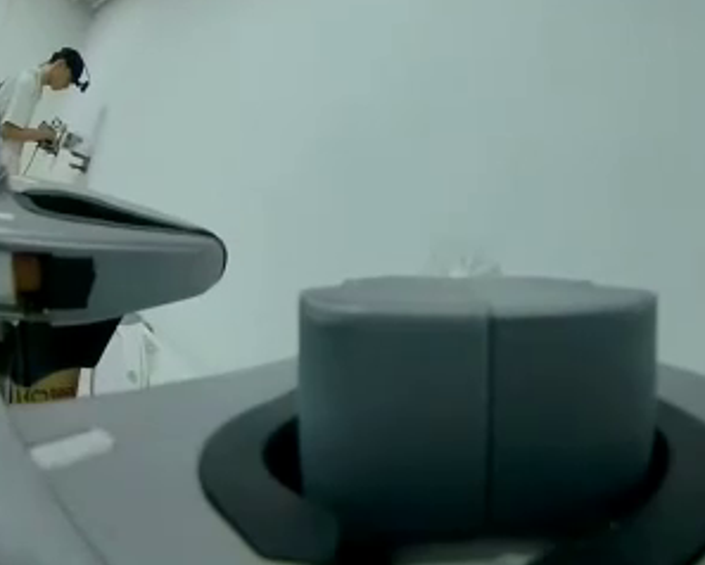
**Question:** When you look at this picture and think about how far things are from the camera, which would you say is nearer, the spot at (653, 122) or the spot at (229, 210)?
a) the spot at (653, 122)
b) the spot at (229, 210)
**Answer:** a

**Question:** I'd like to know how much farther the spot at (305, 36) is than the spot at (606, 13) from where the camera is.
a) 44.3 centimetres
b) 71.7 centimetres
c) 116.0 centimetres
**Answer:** a

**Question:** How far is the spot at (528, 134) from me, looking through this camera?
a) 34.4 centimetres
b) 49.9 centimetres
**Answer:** b

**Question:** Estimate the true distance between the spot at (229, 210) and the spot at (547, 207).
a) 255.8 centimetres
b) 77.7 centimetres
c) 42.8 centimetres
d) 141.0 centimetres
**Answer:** b

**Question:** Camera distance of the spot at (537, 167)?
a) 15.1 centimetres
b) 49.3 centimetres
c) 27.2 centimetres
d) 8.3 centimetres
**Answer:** b

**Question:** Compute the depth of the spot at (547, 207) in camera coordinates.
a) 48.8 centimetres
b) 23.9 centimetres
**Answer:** a

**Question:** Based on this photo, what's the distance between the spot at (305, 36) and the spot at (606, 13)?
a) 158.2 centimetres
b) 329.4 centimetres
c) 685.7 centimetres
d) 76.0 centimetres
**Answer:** d

